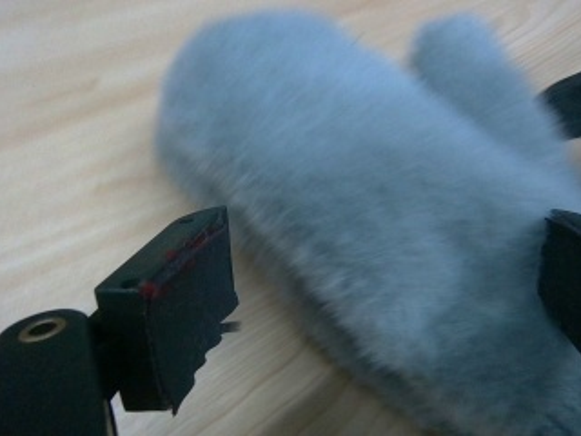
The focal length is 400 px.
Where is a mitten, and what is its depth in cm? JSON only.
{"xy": [391, 209], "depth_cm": 8.7}
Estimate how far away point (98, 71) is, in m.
0.189
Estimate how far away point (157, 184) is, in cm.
16.0
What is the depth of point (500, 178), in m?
0.091
